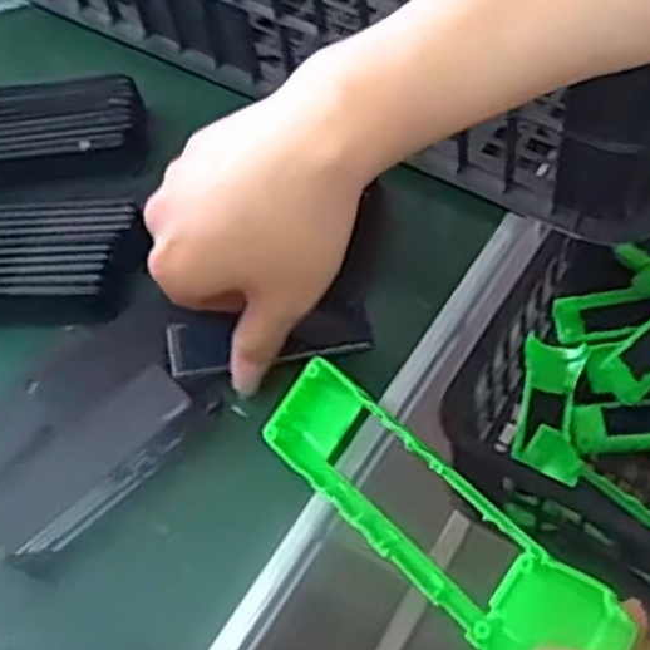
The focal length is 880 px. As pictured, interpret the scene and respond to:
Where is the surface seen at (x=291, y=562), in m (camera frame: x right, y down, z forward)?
(-0.012, 0.098, 0.390)

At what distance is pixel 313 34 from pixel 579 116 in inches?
5.93

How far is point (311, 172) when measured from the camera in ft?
1.063

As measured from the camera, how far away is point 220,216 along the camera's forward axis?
34.1 cm

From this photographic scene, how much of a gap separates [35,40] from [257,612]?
396mm

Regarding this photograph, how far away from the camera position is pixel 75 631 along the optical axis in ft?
1.285

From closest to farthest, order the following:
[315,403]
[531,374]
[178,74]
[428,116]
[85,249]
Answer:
[428,116] → [315,403] → [85,249] → [178,74] → [531,374]

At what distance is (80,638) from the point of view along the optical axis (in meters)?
0.391

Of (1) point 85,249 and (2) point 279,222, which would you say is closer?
(2) point 279,222

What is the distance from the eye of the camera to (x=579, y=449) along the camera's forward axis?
0.714 meters

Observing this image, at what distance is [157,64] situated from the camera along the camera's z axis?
0.548 metres

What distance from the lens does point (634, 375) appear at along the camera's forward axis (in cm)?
74.7

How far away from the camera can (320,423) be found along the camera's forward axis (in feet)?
1.282

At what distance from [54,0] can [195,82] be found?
0.134m

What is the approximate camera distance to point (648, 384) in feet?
2.408

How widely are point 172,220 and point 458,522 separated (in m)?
0.444

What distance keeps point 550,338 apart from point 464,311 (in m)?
0.390

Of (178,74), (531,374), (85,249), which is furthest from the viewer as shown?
(531,374)

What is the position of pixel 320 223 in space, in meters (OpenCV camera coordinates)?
(-0.001, -0.039, 0.337)

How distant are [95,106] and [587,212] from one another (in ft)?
0.906

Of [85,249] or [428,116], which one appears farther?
[85,249]

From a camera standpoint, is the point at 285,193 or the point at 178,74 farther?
the point at 178,74

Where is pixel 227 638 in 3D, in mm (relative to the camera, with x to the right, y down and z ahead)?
(-37, 122, 377)
